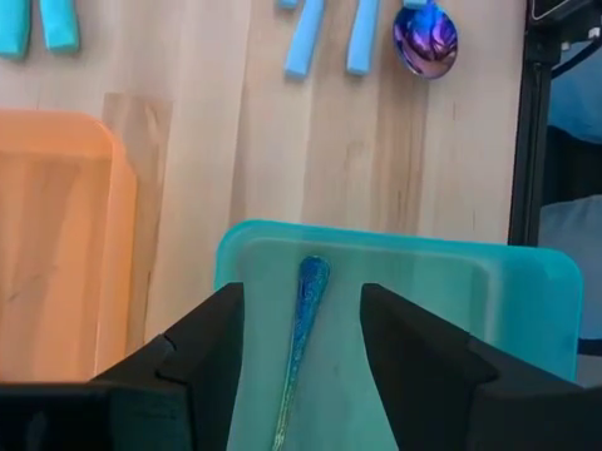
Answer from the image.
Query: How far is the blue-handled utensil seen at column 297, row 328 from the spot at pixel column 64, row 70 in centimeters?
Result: 22 cm
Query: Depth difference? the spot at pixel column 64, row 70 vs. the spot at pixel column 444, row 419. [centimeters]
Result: 18 cm
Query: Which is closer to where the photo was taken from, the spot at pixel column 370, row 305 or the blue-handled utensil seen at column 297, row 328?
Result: The spot at pixel column 370, row 305
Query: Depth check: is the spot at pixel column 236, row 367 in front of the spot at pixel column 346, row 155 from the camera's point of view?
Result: Yes
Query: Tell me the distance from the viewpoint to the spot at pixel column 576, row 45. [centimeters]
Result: 28 cm
